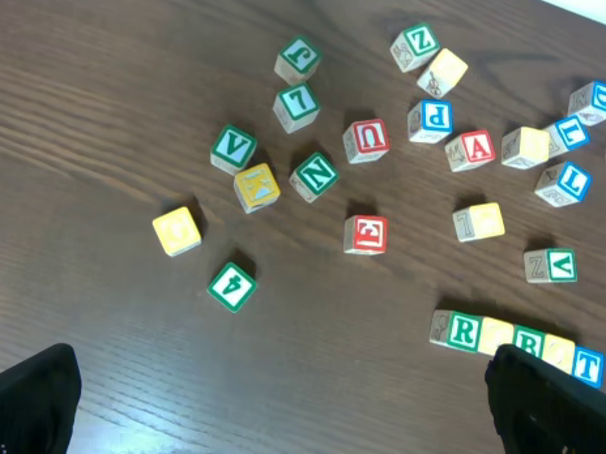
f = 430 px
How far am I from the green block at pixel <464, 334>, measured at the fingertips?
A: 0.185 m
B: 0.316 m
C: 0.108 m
B: 0.316 m
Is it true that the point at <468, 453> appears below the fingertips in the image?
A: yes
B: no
A: yes
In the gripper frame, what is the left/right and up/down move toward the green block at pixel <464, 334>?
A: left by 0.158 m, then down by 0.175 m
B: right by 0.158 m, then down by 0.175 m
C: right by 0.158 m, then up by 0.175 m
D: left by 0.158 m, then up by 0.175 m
B: right by 0.158 m, then down by 0.175 m
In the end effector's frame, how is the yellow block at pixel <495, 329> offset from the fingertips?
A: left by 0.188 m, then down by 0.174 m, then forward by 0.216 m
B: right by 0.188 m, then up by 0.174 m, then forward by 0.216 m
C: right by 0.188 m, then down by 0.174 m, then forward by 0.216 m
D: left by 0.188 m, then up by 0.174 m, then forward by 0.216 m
C: right by 0.188 m, then down by 0.174 m, then forward by 0.216 m
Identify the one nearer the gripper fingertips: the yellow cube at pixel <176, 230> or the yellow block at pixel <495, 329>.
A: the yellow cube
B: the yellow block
A: the yellow cube
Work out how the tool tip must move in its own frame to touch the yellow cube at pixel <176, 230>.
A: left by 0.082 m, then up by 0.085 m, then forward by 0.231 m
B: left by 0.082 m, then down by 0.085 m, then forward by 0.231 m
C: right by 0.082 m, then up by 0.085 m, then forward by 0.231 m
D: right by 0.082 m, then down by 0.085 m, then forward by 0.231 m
B: left by 0.082 m, then down by 0.085 m, then forward by 0.231 m
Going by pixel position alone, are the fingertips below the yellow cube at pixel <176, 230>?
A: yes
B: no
A: yes
